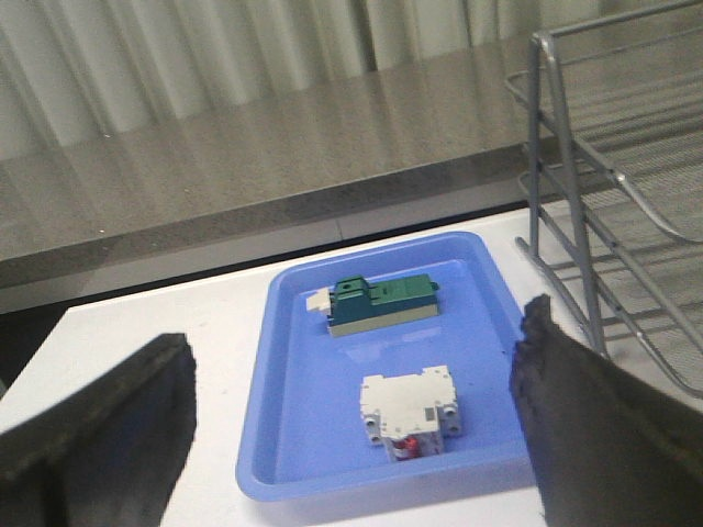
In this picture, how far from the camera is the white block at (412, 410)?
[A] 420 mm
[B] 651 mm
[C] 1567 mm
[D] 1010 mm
A

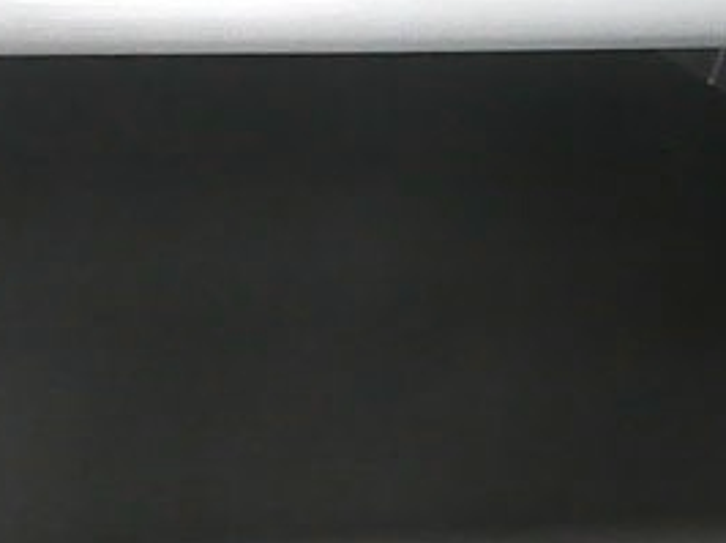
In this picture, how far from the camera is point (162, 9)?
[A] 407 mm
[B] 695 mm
A

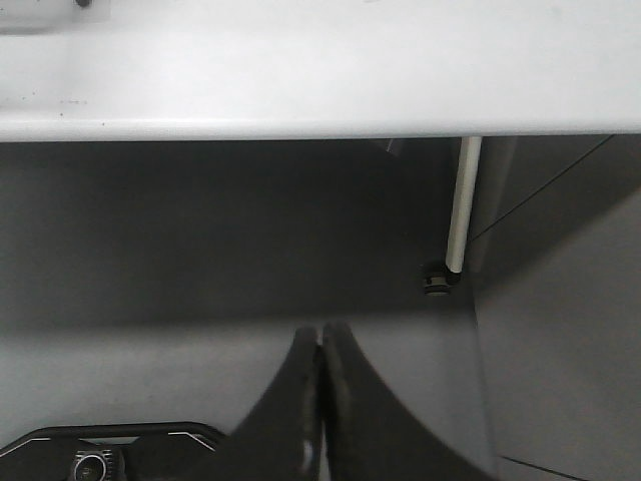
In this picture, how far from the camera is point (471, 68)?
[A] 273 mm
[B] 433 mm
B

